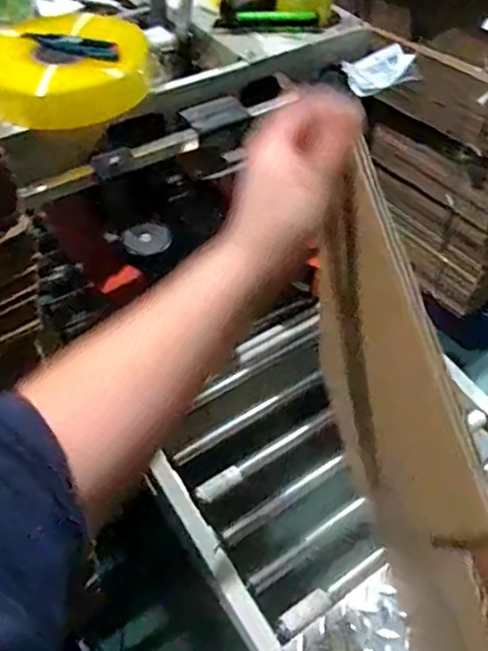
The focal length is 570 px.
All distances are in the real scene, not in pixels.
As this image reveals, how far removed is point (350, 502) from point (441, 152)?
0.82 metres

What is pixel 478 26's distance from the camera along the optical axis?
109.4 cm

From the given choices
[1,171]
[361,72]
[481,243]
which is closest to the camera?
[1,171]

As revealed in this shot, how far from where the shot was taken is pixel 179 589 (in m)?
1.29

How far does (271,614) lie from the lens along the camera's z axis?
2.752 feet

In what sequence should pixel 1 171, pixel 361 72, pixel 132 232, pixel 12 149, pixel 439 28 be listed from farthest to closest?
pixel 439 28 → pixel 361 72 → pixel 132 232 → pixel 12 149 → pixel 1 171

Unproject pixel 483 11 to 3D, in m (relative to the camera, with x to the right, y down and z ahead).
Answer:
(0.445, -0.587, 1.076)

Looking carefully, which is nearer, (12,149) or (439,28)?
(12,149)

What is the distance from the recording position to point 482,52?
3.676ft

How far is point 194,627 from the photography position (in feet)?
4.17

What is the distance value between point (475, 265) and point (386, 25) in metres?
0.59

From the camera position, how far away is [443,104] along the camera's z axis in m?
1.23

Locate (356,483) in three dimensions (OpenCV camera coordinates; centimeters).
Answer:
(18.2, 25.6, 95.9)

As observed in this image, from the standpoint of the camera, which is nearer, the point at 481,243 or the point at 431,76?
the point at 431,76

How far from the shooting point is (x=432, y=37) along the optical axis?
1.16 meters

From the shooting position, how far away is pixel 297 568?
88.2 cm

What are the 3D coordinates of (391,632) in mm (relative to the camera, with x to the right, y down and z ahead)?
(202, 424, 822)

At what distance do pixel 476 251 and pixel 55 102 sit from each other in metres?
1.03

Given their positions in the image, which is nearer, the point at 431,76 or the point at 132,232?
the point at 132,232

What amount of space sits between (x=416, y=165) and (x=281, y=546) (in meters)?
0.94

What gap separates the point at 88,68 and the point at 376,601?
2.764 ft

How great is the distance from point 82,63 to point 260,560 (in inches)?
29.85

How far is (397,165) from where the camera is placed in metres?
1.42
